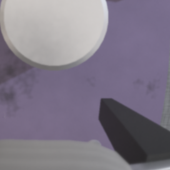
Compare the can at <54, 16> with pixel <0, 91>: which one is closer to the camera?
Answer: The can at <54, 16>
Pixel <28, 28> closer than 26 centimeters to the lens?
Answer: Yes
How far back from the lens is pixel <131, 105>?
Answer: 27.9 centimeters
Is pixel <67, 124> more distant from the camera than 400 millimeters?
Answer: No
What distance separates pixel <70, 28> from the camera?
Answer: 13.7 centimeters
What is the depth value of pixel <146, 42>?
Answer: 26.2 centimeters
